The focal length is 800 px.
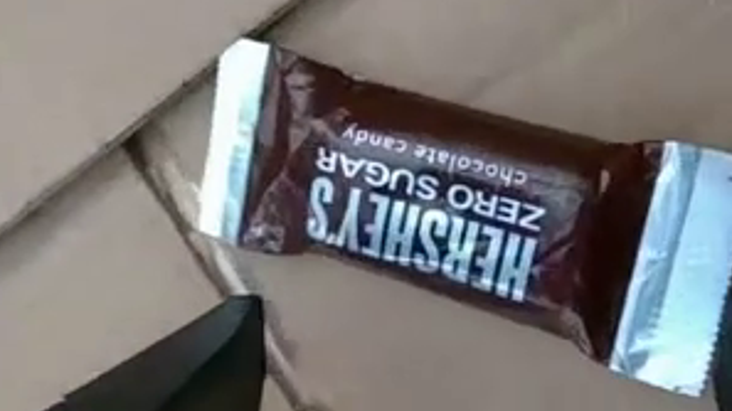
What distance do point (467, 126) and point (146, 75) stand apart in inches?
2.17

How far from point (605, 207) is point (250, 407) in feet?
0.172

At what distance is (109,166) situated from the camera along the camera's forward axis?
0.140m

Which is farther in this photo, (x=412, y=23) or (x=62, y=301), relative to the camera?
(x=62, y=301)

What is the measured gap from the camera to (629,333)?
106mm

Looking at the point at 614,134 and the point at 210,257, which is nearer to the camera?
the point at 614,134

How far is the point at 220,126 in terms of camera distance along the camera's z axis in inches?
4.93

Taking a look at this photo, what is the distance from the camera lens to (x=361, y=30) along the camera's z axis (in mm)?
118

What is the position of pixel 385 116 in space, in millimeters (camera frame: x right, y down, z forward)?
(3, -13, 116)

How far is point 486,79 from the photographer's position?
111 mm

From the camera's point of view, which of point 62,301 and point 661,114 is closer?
point 661,114

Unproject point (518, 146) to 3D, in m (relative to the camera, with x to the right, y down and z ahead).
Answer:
(0.021, -0.008, 0.109)

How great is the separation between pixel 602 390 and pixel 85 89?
3.82 inches

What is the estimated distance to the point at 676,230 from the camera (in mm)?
102

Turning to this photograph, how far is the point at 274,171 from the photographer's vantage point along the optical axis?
12.3 centimetres

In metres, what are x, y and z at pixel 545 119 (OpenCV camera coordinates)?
(0.025, -0.012, 0.108)

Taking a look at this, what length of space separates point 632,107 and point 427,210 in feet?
0.104

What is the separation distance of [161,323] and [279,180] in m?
0.036

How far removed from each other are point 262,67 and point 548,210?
0.048 m

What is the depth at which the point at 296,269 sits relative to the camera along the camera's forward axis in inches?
5.13

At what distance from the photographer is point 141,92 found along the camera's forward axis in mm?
133
